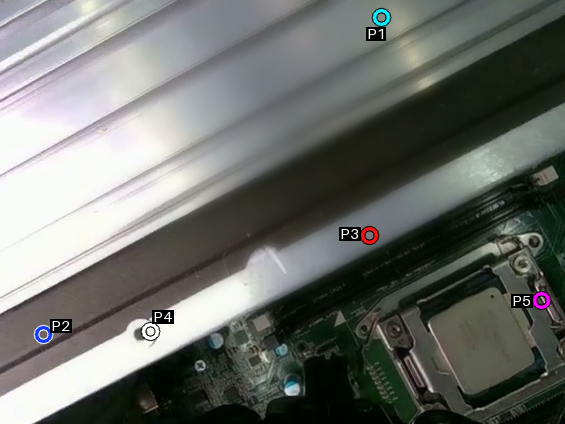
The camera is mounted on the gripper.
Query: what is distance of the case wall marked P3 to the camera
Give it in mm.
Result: 68 mm
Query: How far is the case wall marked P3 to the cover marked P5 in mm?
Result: 181 mm
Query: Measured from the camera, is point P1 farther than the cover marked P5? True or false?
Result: true
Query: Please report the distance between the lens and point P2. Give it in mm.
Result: 69 mm
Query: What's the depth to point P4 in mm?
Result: 69 mm
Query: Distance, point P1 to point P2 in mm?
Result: 231 mm
